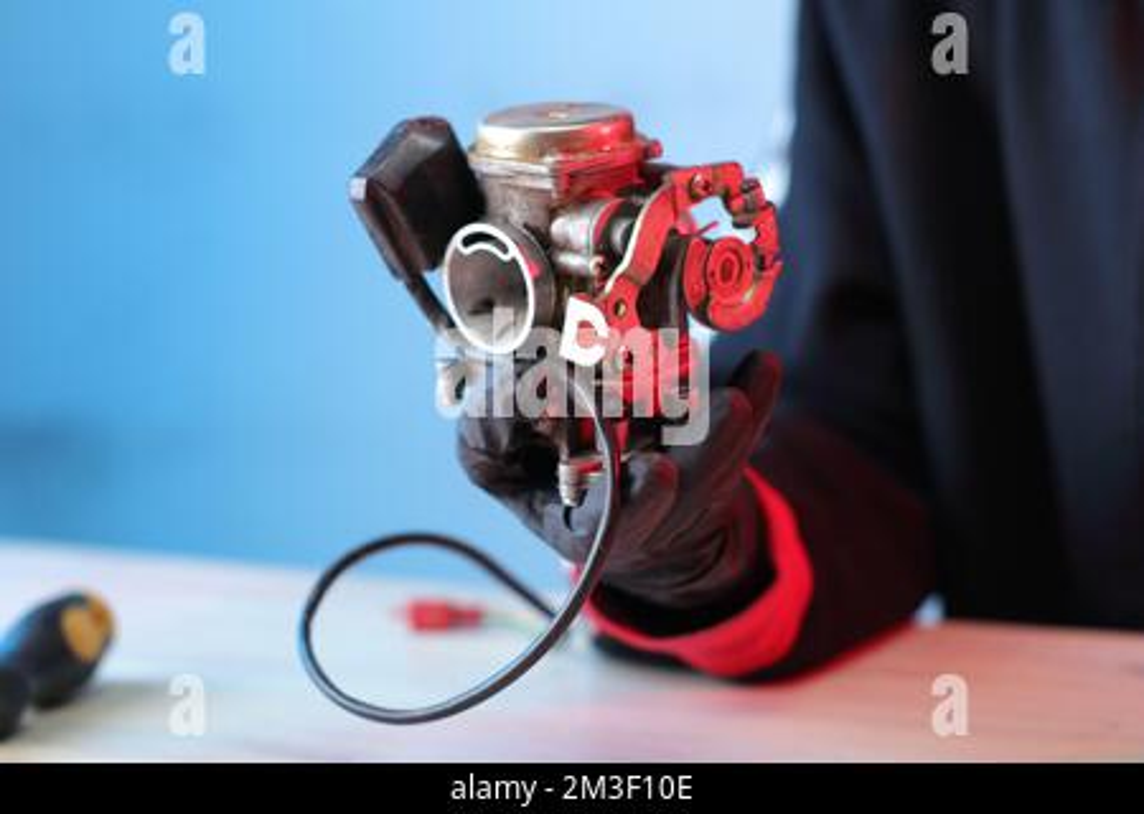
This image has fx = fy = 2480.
The longest visible dimension of the metal carburetor top cap is 1.9 in.
The real width of the black and red work glove is roughly 3.4 in.
The carburetor @ x=565, y=248 has a width of 4.5 in.
